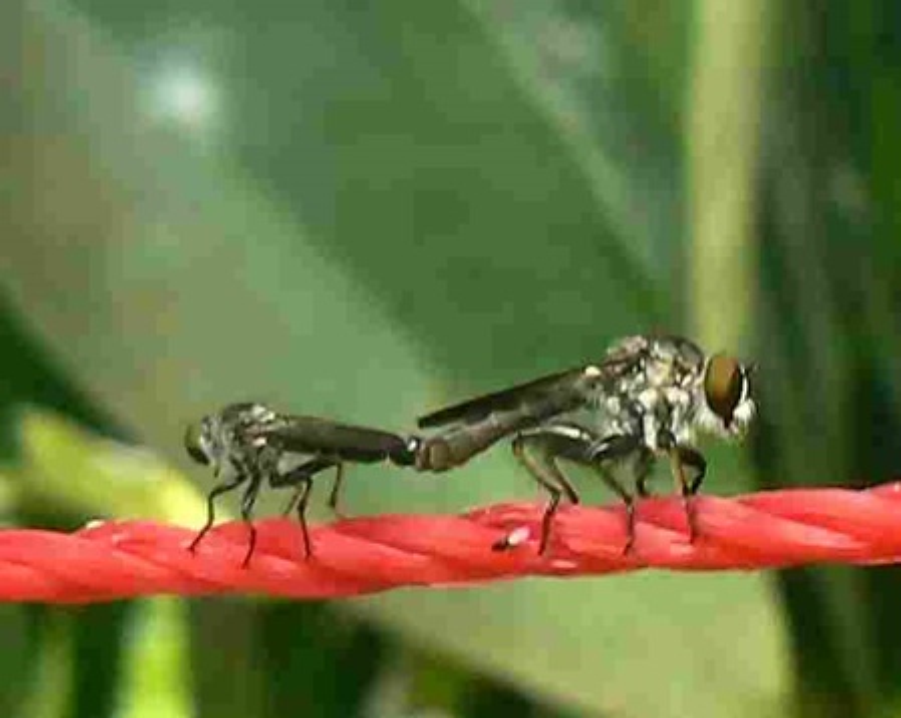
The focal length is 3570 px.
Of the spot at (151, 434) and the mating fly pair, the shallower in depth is the mating fly pair.
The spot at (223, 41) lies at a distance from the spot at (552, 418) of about 3.7 centimeters.
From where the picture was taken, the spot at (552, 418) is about 11.2 centimeters away.
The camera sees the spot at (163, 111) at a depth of 13.9 centimeters.
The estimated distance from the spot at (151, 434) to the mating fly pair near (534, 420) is 3.1 centimeters.
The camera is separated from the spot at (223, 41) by 14.4 centimeters.
